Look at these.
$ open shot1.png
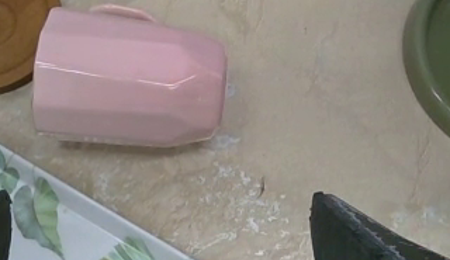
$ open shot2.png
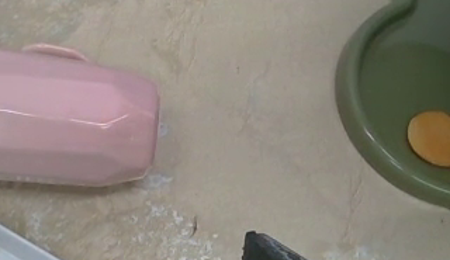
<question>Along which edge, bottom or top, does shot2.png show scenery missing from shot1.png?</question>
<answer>Top.</answer>
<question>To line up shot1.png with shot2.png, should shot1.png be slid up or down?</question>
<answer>Down.</answer>
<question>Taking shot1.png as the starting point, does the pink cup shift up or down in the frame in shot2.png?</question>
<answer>Down.</answer>
